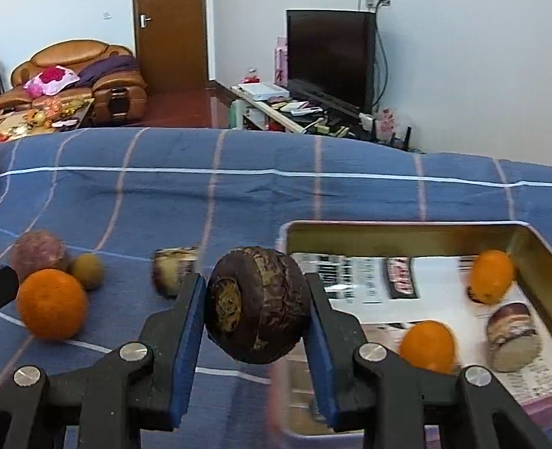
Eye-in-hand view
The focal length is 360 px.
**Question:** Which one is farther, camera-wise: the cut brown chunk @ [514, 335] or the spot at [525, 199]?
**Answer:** The spot at [525, 199].

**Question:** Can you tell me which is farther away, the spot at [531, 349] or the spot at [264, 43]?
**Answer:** The spot at [264, 43].

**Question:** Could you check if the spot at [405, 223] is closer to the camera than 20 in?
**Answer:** Yes.

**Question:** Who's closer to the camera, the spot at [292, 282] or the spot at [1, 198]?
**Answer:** The spot at [292, 282].

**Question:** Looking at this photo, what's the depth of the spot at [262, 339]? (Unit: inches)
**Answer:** 3.9 in.

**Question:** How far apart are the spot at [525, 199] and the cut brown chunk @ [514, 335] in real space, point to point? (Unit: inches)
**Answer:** 6.5 in.

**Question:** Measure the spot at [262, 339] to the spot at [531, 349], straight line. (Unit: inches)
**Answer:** 6.8 in.

